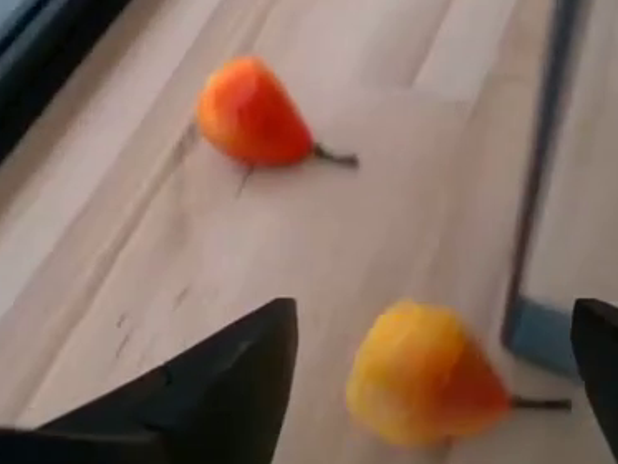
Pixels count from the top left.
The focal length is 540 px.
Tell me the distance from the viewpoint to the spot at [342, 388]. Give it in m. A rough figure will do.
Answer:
approximately 0.14 meters
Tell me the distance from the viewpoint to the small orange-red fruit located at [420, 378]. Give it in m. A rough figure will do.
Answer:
approximately 0.11 meters
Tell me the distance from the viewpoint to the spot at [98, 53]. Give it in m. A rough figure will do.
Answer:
approximately 0.22 meters
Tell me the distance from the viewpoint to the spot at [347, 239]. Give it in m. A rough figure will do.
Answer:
approximately 0.15 meters
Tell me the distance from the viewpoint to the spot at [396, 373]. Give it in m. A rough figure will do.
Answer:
approximately 0.11 meters
